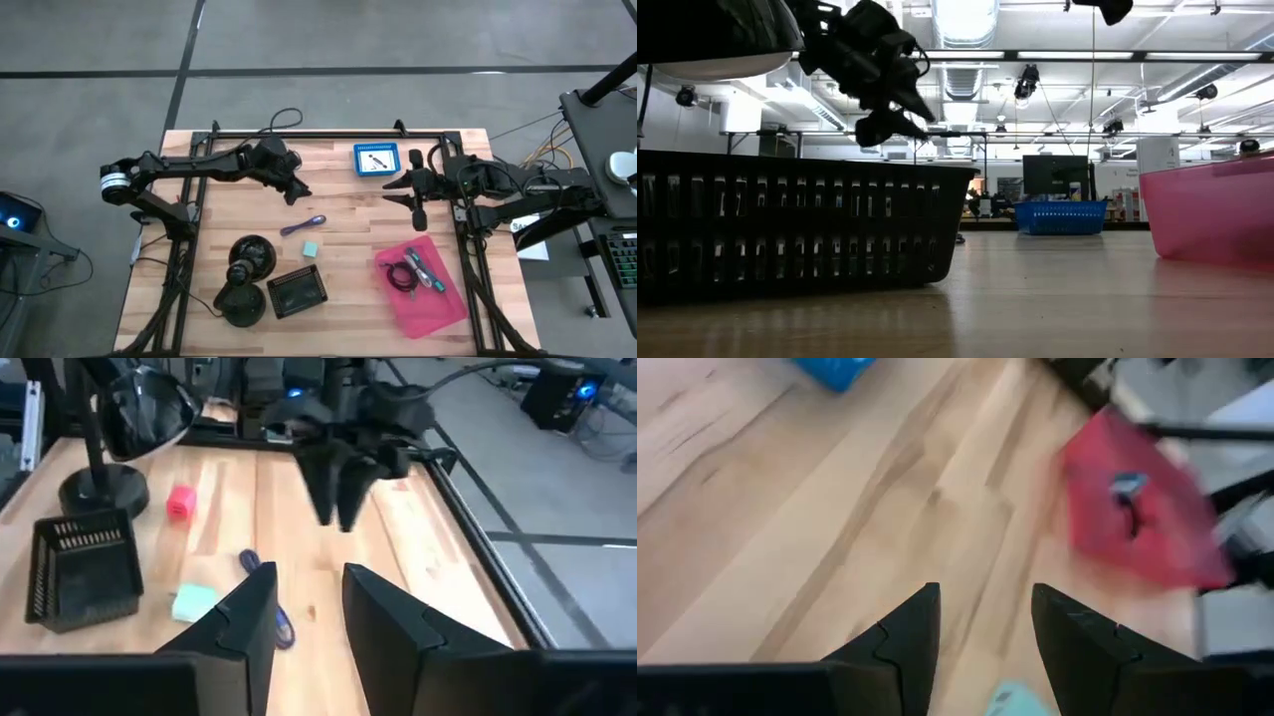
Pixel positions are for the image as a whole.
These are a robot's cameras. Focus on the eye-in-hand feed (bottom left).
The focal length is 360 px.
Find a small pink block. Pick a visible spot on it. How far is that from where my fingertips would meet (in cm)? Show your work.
Where the fingertips would meet: at (317, 580), depth ≈ 10.9 cm
Small pink block: at (182, 504), depth ≈ 52.4 cm
Forward = object depth - fingertip depth = 52.4 - 10.9 = 41.5 cm
Right of the fingertips ≈ -15.8 cm
Down from the fingertips ≈ -4.0 cm
Total distance = sqrt(forward^2 + right^2 + down^2) = sqrt(41.5^2 + (-15.8)^2 + (-4.0)^2) = 44.6 cm
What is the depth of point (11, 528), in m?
0.49
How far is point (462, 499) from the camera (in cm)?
63.7
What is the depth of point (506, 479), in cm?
230.7
